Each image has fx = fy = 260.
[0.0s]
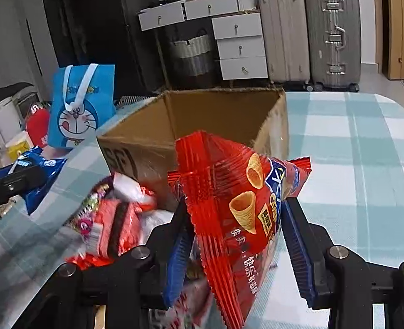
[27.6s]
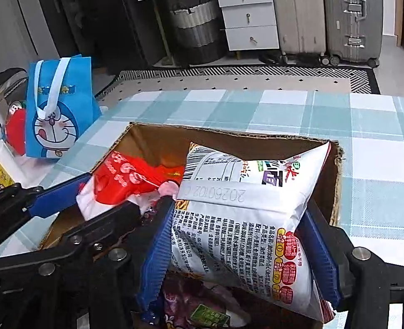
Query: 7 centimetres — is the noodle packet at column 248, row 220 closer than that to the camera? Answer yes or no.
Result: no
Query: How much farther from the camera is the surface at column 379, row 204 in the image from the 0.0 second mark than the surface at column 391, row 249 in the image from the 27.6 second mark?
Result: 6.6 centimetres
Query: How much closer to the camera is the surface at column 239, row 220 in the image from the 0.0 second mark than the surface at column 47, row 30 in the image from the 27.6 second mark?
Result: 246.8 centimetres
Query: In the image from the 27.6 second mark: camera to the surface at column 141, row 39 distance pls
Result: around 201.3 centimetres
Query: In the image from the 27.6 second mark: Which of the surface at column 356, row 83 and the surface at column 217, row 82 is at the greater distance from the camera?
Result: the surface at column 217, row 82
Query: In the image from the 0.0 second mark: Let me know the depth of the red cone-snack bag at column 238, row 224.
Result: around 8.9 centimetres
